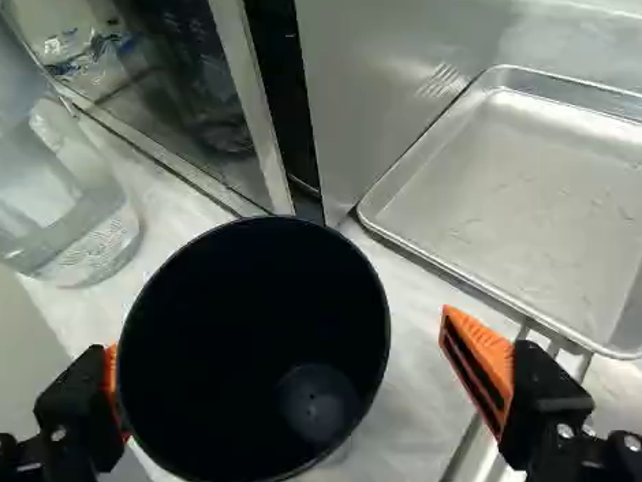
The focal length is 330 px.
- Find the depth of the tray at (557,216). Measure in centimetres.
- Approx. 31.2 cm.
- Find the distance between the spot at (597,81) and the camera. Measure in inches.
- Approx. 15.6 in.
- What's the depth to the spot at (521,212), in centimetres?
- Approx. 31.9 cm.
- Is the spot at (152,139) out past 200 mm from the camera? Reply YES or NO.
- YES.
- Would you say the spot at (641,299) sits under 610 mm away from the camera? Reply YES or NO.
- YES.
